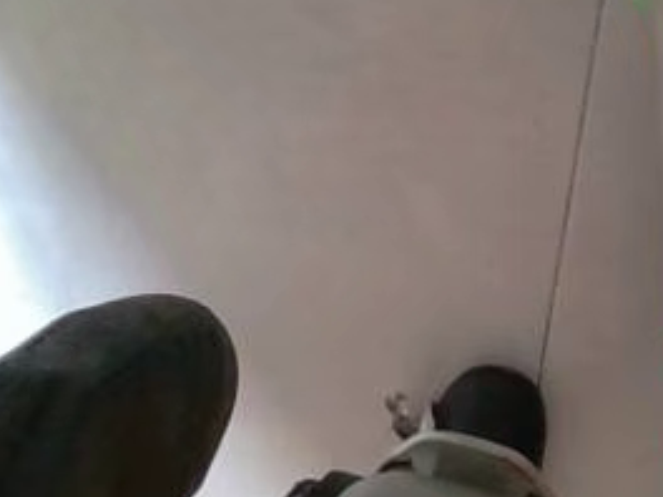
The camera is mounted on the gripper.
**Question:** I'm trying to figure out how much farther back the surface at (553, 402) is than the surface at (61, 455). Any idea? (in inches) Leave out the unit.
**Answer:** 21.8

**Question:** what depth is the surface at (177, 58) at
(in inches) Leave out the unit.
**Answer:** 26.0

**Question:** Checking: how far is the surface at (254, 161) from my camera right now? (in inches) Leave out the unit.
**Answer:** 25.7

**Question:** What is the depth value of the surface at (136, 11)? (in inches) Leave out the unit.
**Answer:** 26.1

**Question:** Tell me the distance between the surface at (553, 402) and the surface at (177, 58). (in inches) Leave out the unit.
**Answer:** 12.7

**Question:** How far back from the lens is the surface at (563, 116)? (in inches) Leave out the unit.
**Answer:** 24.4

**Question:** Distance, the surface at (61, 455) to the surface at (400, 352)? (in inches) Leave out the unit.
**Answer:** 22.5

